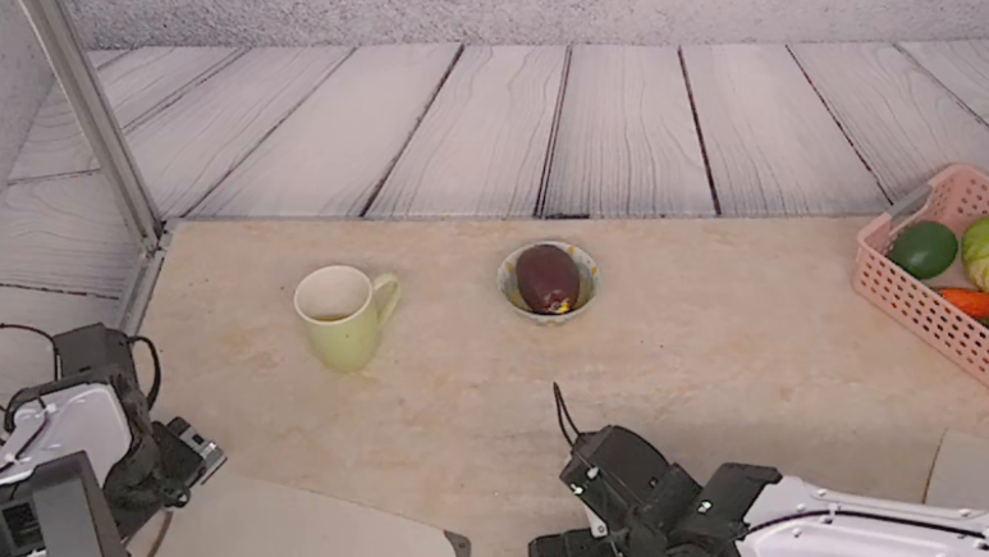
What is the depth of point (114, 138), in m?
1.151
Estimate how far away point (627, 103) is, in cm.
113.3
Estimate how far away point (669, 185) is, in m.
1.231
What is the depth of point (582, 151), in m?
1.190
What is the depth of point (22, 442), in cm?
59.3
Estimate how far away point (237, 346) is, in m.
1.115
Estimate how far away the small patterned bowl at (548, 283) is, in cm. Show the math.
Edge pixels: (498, 283), (598, 283)
Physical size ≈ 11.6 cm
Size in pixels = 598 − 498 = 100 px
Focal length ≈ 970 px
Depth = focal length × physical size / size in pixels = 970 × 11.6 / 100 = 112.5 cm
